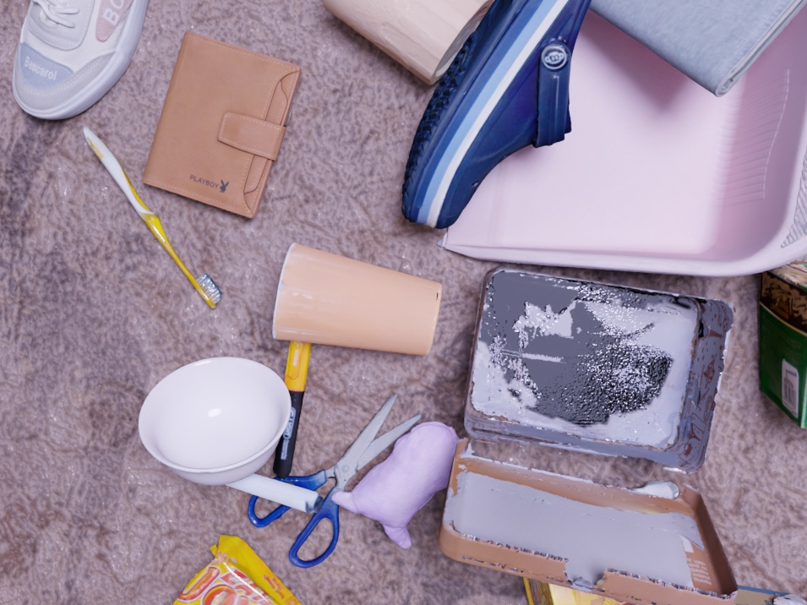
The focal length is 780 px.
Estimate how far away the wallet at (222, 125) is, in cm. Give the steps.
Edge pixels: (244, 49), (197, 201)
Actual size across the view ≈ 13.2 cm
Apparent size = √((244 − 197)² + (201 − 49)²) = 159 px
Depth = focal length × actual size / apparent size = 780 × 13.2 / 159 = 64.8 cm
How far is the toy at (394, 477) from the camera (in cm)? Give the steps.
Edge pixels: (439, 422), (372, 519)
Actual size across the view ≈ 9.5 cm
Apparent size = √((439 − 372)² + (519 − 422)²) = 118 px
Depth = focal length × actual size / apparent size = 780 × 9.5 / 118 = 62.8 cm
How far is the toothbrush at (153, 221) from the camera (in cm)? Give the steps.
Edge pixels: (82, 131), (218, 303)
Actual size across the view ≈ 18.6 cm
Apparent size = √((218 − 82)² + (303 − 131)²) = 219 px
Depth = focal length × actual size / apparent size = 780 × 18.6 / 219 = 66.2 cm
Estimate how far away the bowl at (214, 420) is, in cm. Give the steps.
Edge pixels: (138, 419), (288, 419)
Actual size across the view ≈ 12.1 cm
Apparent size = 288 − 138 = 150 px
Depth = focal length × actual size / apparent size = 780 × 12.1 / 150 = 62.9 cm
